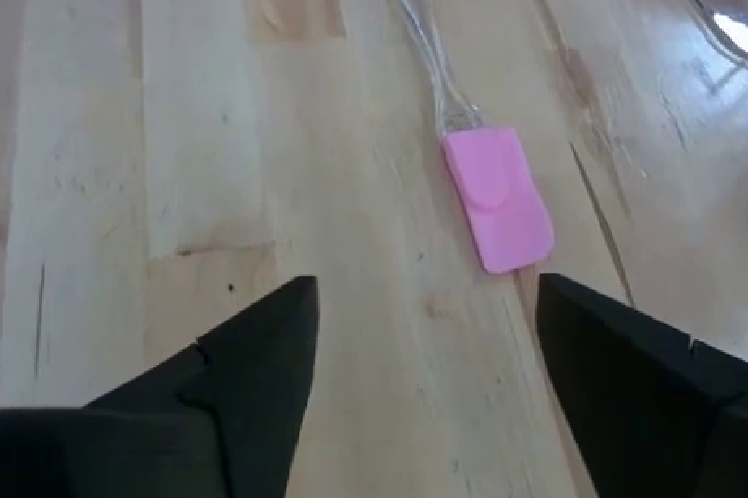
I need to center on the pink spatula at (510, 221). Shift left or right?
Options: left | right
right

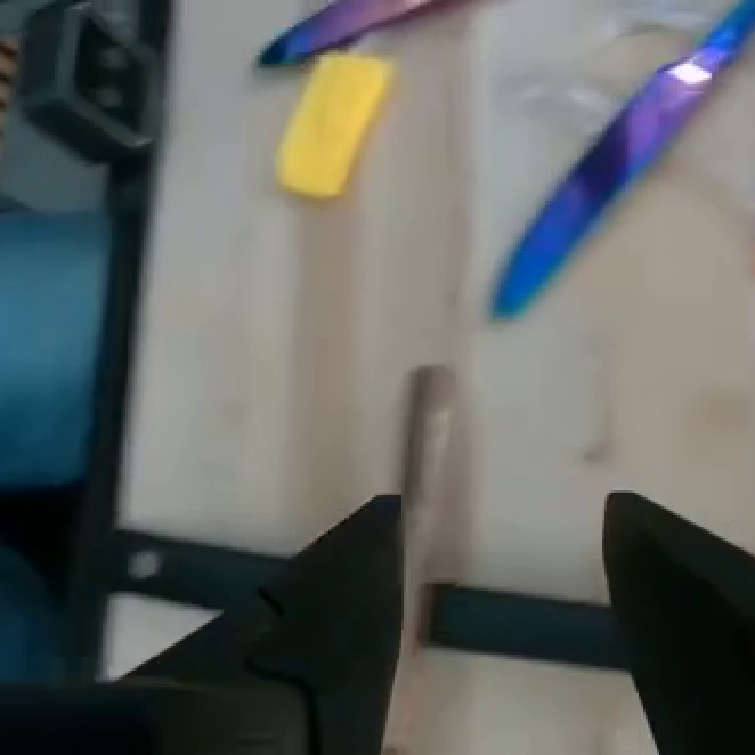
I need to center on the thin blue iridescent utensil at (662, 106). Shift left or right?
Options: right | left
right

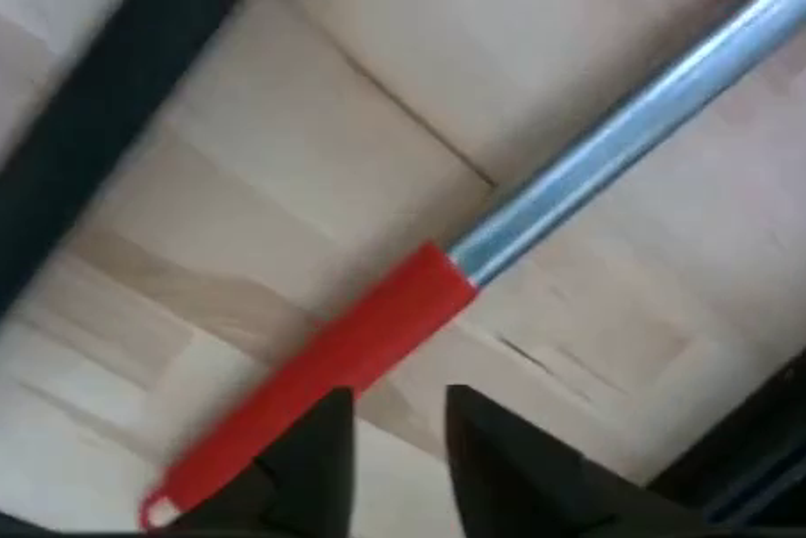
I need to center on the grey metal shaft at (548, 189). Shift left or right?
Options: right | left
right

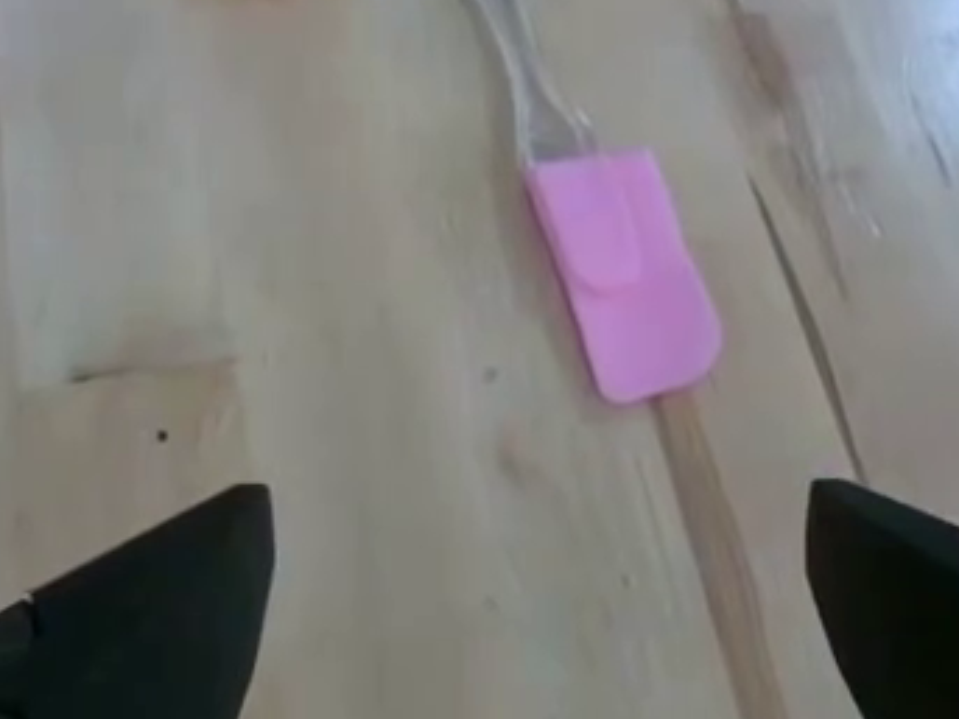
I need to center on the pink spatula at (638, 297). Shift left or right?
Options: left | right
right

